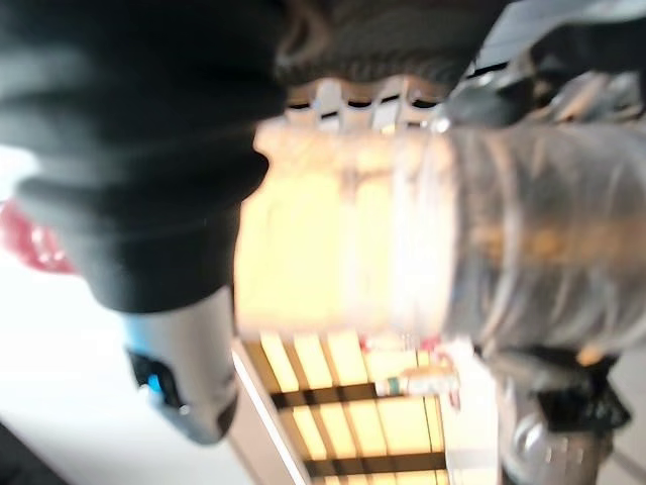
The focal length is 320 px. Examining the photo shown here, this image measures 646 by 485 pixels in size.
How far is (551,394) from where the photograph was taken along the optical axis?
0.177m

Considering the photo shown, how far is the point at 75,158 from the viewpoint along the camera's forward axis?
0.164ft

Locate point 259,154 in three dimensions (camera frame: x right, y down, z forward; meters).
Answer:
(-0.010, -0.021, 0.065)

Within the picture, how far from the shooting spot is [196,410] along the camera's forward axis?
9.0 centimetres

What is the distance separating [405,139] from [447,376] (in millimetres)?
784

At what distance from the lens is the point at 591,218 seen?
8.9 cm

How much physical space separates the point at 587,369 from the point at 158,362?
0.601ft

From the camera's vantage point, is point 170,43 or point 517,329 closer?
point 170,43

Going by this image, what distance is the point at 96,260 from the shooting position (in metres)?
0.062

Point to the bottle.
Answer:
[404,232]

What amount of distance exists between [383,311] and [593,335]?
64 millimetres

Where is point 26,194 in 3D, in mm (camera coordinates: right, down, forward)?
(-49, -11, 55)

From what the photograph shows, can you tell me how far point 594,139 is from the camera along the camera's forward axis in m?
0.095

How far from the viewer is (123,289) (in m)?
0.066

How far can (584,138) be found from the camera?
0.095 meters

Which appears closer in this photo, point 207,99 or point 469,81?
point 207,99

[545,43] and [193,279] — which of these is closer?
[193,279]

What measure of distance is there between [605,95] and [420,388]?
30.47 inches
